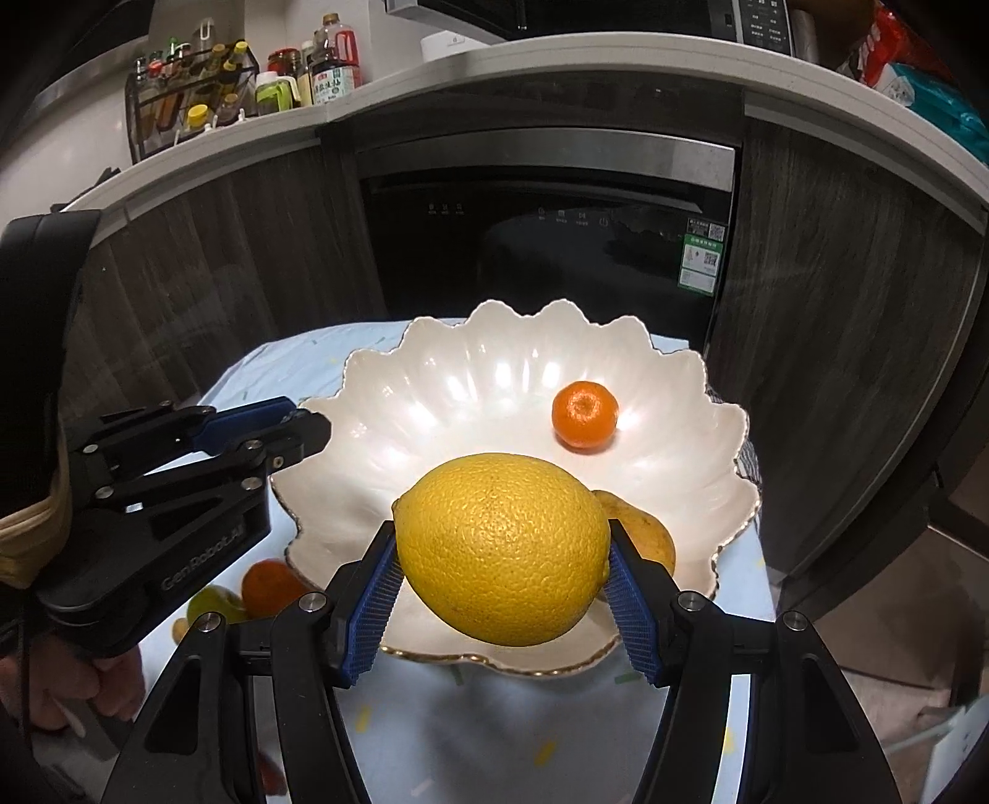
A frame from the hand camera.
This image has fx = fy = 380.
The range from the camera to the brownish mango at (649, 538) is 165 mm.
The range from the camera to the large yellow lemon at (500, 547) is 81 mm.
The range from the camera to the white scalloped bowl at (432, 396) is 307 mm.
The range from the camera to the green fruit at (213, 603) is 157 mm.
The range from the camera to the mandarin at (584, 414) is 253 mm.
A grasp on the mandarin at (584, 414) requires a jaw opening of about 47 mm.
